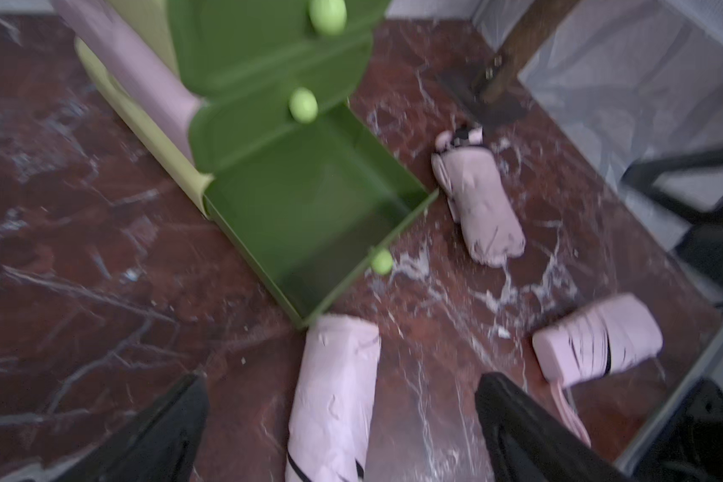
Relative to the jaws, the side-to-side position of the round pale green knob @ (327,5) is 0.8 cm left.
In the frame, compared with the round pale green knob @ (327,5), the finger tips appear lower.
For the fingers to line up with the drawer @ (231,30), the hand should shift 5.8 cm left.
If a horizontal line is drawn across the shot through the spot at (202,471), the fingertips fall above it.
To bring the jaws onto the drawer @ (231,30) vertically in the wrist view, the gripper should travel 10.7 cm up.
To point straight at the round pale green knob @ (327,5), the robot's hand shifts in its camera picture up.
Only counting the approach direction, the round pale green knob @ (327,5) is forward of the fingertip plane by 15.0 cm.
